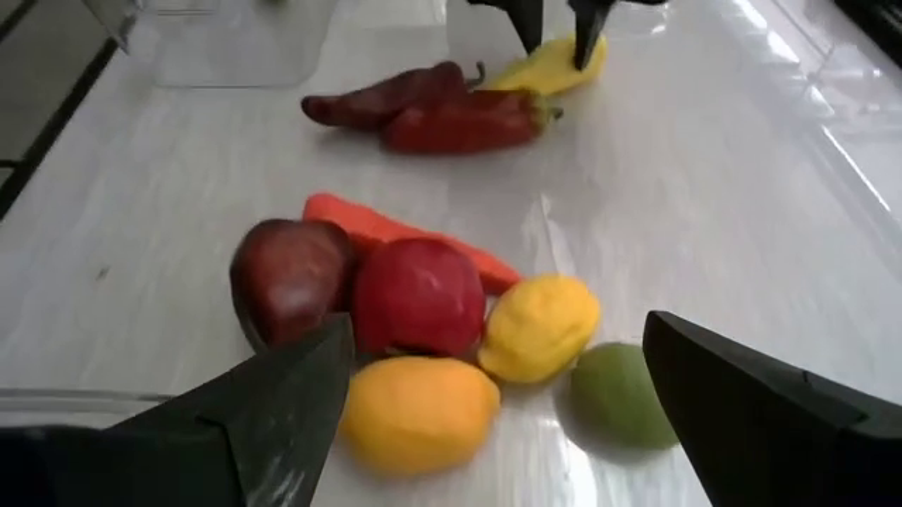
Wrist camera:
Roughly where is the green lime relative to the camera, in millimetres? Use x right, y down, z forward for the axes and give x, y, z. (74, 72, 217)
